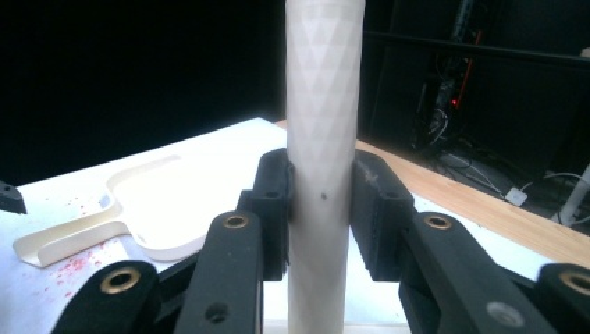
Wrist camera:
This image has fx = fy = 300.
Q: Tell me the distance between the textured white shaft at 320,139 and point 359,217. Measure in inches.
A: 1.0 inches or so.
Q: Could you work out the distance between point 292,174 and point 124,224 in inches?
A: roughly 10.1 inches
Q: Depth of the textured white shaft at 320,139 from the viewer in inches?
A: Around 3.6 inches.
